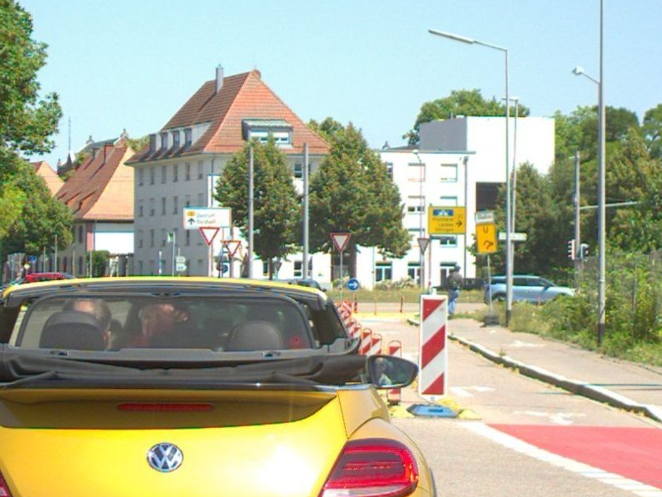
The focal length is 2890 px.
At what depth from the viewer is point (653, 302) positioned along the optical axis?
62062mm

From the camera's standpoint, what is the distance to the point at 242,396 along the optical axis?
8.97 meters

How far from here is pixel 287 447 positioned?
28.8 ft

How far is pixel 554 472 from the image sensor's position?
23171 millimetres

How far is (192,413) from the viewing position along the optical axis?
8.82 metres

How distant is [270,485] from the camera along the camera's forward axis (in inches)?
340

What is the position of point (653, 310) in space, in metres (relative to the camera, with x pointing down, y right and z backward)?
(1.25, 6.58, -59.47)

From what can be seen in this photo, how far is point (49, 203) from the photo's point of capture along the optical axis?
70162mm

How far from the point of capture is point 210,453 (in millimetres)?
8661

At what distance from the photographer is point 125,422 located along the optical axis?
8.53 metres
